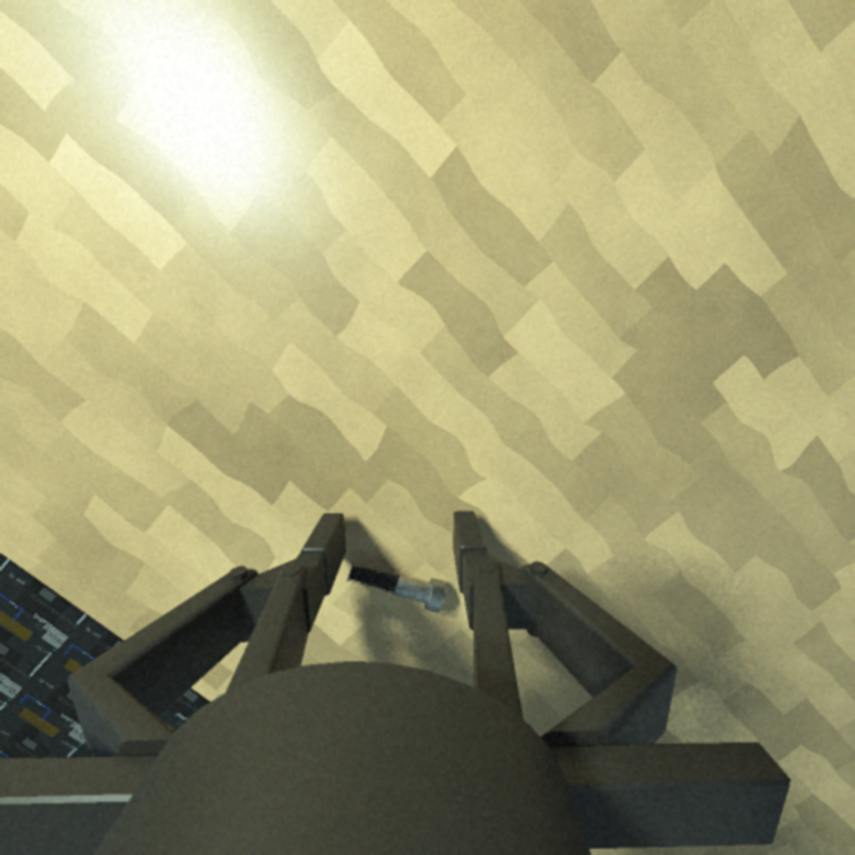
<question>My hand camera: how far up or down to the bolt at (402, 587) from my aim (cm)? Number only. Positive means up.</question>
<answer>-2.3</answer>
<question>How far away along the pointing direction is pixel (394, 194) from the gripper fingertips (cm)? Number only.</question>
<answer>0.9</answer>
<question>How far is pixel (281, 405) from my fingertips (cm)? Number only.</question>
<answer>6.8</answer>
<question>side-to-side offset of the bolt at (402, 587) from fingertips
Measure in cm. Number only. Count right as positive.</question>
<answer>0.1</answer>
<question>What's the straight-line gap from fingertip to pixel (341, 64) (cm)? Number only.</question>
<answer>16.2</answer>
